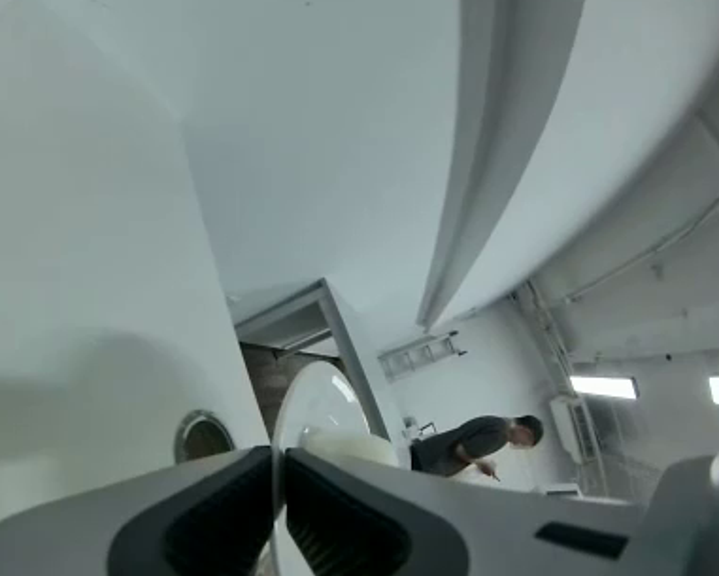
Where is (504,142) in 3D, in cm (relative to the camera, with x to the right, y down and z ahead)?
(45.2, -43.2, 81.9)

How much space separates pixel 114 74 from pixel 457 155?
2.944 ft

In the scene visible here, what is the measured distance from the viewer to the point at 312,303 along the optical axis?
130.0 cm

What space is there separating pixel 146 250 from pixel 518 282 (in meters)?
4.22

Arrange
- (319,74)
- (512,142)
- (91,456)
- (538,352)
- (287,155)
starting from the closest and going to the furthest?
(91,456), (319,74), (287,155), (512,142), (538,352)

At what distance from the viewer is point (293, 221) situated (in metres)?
0.81

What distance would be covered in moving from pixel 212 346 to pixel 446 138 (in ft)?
2.69

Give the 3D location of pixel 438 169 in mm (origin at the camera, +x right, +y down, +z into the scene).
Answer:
(262, -376, 907)

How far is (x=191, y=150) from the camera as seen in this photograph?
44.3 cm

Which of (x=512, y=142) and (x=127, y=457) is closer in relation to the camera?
(x=127, y=457)

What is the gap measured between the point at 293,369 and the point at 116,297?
2.38 m

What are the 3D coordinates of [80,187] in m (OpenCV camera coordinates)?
(-0.202, -0.084, 0.143)

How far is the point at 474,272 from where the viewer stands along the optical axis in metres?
1.81

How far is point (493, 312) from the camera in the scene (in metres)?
4.85

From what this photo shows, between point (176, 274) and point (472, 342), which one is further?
point (472, 342)

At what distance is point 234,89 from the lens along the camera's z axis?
15.55 inches

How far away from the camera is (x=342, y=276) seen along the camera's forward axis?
1.36m

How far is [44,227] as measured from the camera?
4.10 inches

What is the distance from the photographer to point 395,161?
0.78m

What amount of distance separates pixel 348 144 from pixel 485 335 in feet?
15.64

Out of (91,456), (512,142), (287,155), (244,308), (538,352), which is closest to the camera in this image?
(91,456)

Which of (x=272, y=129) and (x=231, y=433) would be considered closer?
(x=231, y=433)

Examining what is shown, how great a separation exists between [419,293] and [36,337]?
244.5cm
